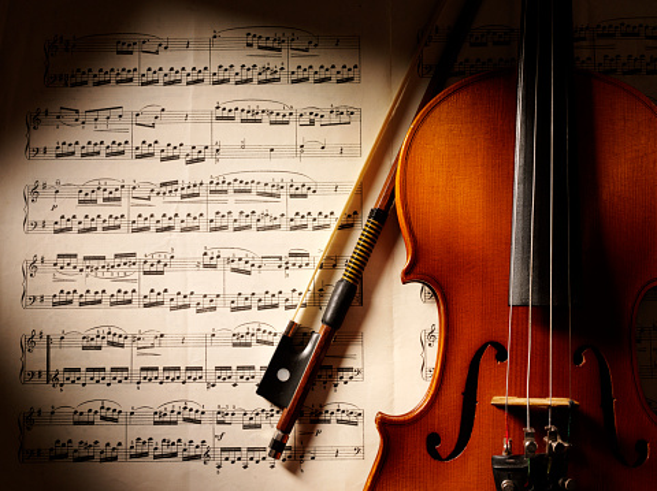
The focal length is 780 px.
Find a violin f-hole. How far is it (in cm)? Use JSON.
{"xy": [609, 408], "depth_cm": 44.3}
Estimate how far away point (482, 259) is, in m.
0.457
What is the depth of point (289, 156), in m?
0.550
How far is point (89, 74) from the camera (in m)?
0.558
